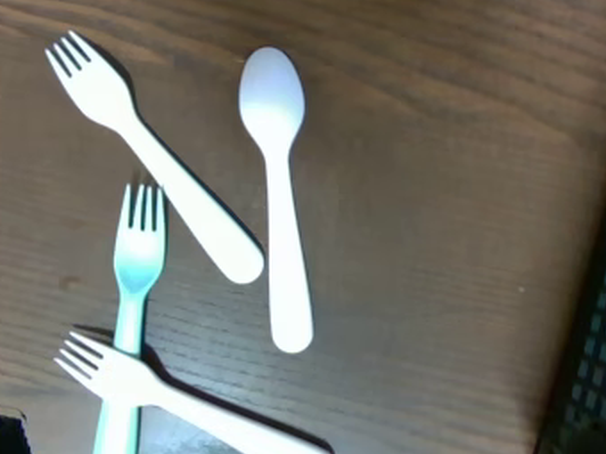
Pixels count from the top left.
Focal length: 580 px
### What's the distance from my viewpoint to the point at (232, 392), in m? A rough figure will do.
0.31 meters.

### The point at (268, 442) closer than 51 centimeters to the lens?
yes

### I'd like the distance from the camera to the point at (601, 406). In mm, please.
That's 271 millimeters.

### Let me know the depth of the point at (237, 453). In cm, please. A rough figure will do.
Roughly 31 centimeters from the viewpoint.

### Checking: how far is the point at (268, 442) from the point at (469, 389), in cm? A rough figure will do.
Around 11 centimeters, point to point.

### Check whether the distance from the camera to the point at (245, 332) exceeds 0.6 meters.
no

